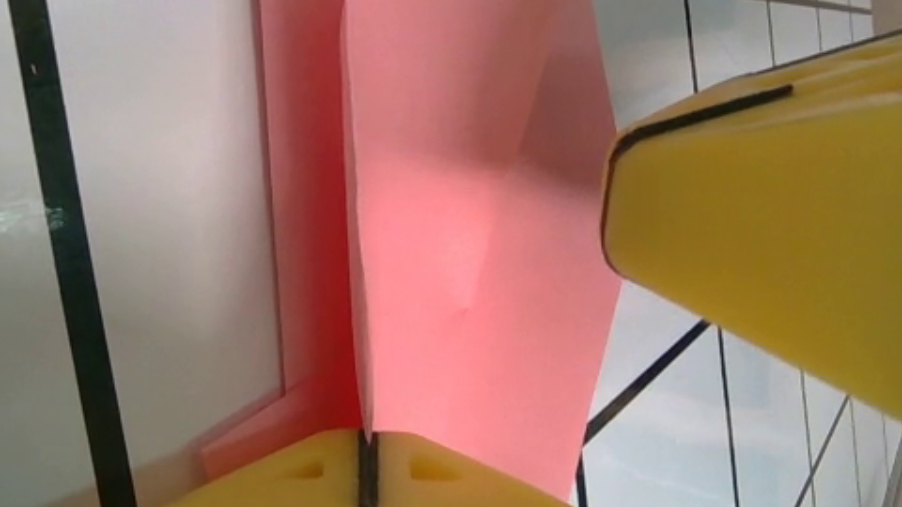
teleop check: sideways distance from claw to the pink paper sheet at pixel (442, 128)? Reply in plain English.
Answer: Roughly 0.5 in to the right for the pink paper sheet.
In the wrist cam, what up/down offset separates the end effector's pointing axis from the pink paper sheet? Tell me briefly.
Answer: Around 1.2 in up, I think.
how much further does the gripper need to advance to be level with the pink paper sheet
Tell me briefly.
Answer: The pink paper sheet is 1.7 in ahead.
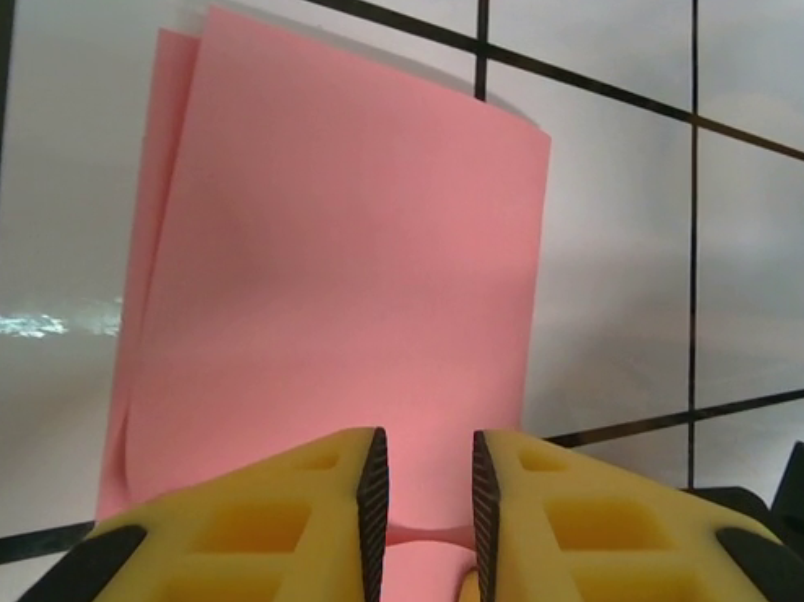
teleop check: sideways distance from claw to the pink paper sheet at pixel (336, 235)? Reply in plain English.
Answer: Roughly 0.8 in to the left for the pink paper sheet at pixel (336, 235).
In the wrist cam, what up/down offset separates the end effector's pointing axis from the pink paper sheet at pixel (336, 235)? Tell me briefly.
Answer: Around 0.4 in up, I think.
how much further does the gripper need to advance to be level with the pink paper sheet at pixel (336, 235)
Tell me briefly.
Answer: The pink paper sheet at pixel (336, 235) is 1.9 in ahead.
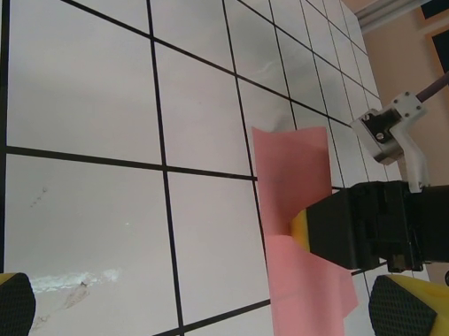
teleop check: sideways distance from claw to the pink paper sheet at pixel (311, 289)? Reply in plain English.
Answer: Roughly 3.9 in to the right for the pink paper sheet.
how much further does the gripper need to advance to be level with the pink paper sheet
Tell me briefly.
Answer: The pink paper sheet is 6.3 in ahead.
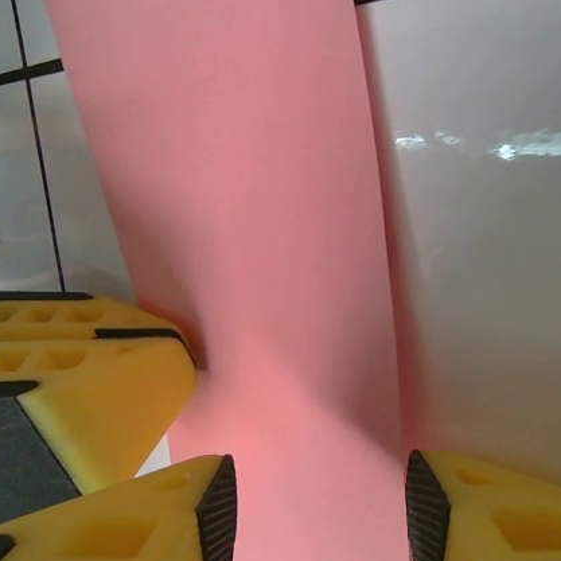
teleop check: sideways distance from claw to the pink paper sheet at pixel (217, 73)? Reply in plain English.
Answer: Roughly 0.9 in to the left for the pink paper sheet.
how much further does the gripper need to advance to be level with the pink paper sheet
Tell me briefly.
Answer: The pink paper sheet is 2.1 in ahead.
